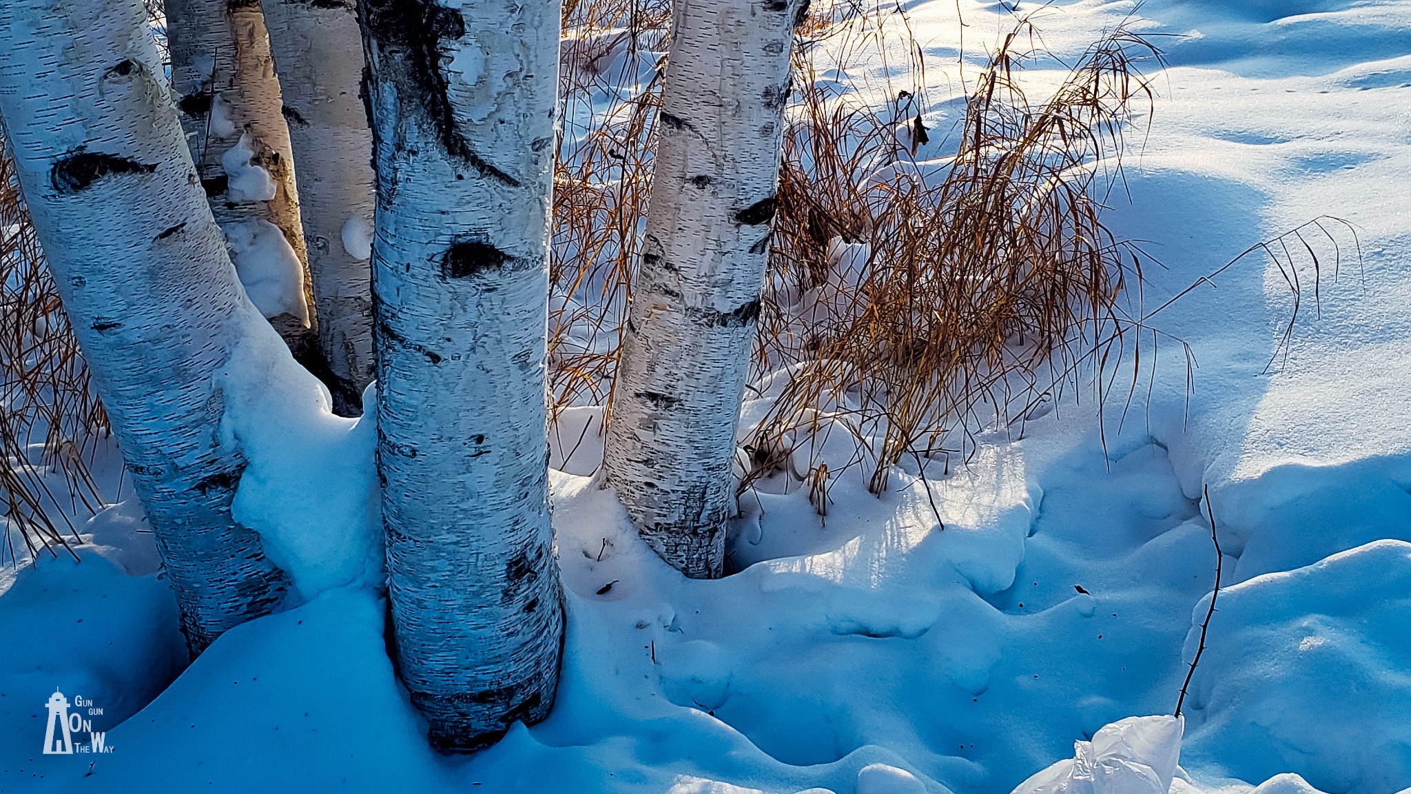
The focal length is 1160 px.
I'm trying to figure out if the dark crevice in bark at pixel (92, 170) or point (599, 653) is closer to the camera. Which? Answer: The dark crevice in bark at pixel (92, 170)
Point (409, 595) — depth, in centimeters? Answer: 142 cm
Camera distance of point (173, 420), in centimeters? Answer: 139 cm
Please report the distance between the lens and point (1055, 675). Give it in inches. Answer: 67 in
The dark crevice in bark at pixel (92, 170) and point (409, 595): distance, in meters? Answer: 0.60 m
